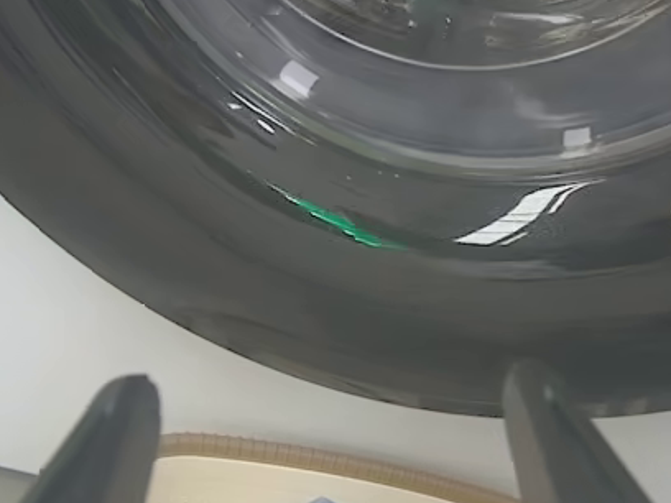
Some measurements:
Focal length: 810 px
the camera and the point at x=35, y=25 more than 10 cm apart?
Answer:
yes
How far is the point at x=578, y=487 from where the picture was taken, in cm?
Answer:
8.1 cm
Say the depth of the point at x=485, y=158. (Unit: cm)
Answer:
34.7 cm
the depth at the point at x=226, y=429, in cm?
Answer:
45.8 cm
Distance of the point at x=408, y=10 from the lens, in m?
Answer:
0.346 m
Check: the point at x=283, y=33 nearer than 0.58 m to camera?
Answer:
yes
